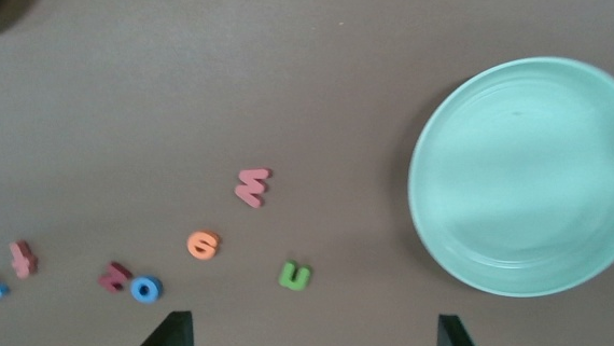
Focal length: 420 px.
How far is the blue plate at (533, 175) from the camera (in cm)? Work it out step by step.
Actual size: about 20.0 cm
Edge pixels: (533, 58), (533, 295)
Apparent size = 295 - 58 = 237 px
Depth = focal length * actual size / apparent size = 420 * 20.0 / 237 = 35.4 cm
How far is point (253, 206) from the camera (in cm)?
36.8
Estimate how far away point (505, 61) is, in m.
0.341
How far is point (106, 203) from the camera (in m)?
0.378
